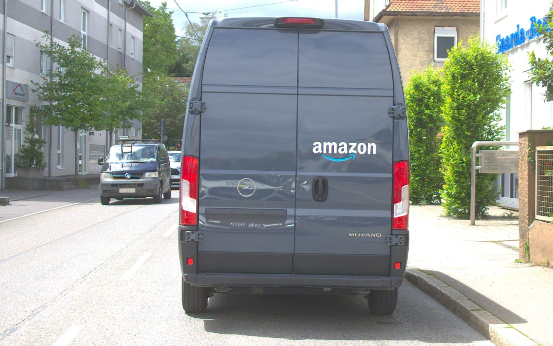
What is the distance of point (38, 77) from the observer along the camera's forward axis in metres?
42.9

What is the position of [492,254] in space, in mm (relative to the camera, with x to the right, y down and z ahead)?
(3367, 1304, 15260)

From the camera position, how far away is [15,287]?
36.8 feet

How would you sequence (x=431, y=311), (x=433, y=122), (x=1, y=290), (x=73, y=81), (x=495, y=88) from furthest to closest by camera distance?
(x=73, y=81) > (x=433, y=122) > (x=495, y=88) > (x=1, y=290) > (x=431, y=311)

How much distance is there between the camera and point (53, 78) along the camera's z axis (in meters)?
44.6

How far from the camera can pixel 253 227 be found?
8.34 m

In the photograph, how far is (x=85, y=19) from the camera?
50368mm

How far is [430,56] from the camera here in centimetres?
4579

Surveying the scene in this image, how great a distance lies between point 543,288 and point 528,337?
2598mm

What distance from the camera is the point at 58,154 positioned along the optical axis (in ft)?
151

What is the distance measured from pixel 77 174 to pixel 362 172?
139ft

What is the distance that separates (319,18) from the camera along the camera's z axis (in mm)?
8329

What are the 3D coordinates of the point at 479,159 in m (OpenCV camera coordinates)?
(4.03, -0.19, 19.42)

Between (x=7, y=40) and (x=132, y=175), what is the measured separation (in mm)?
11924

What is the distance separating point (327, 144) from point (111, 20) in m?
49.1

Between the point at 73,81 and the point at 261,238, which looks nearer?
the point at 261,238

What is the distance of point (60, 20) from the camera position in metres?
45.9

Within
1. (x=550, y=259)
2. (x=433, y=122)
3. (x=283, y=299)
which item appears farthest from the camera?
(x=433, y=122)

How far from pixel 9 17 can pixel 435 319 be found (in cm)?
3316

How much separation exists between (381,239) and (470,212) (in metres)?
13.7

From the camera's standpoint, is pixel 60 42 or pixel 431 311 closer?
pixel 431 311

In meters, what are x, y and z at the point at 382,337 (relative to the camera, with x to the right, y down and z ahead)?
(0.93, 1.43, 8.48)

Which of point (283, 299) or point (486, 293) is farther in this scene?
point (486, 293)
